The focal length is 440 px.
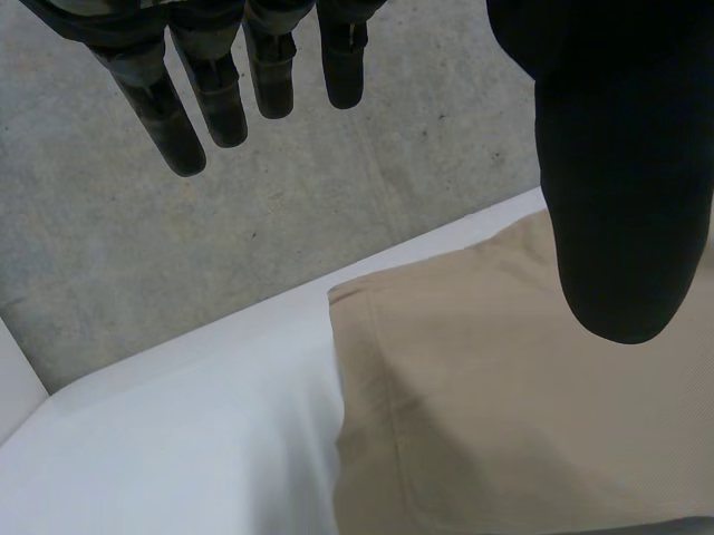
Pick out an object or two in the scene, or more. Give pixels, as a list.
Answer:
- shorts [524, 424]

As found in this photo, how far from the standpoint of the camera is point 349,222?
2.272 feet

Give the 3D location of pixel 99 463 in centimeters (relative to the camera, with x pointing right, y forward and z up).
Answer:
(-20.6, 34.6, -15.3)

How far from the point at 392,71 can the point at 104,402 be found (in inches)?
23.28

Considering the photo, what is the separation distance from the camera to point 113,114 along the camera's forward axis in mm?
586

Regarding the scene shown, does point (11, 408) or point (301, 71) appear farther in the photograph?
point (301, 71)

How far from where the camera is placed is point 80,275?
61.0 centimetres

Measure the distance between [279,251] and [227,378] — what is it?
11.35 inches

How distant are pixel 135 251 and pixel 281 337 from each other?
0.295 metres

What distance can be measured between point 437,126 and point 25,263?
633 millimetres

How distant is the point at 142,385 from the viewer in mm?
488

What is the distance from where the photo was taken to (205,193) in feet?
2.074

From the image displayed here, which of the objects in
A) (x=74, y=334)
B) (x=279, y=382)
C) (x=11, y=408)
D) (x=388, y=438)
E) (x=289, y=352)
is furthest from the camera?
(x=74, y=334)

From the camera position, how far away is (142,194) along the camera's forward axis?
61.2 cm

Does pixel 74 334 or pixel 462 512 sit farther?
pixel 74 334

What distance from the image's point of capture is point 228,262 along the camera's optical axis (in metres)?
0.656

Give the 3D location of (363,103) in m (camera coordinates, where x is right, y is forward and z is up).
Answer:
(0.008, 0.666, 0.257)

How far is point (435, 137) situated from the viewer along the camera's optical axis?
2.307 ft
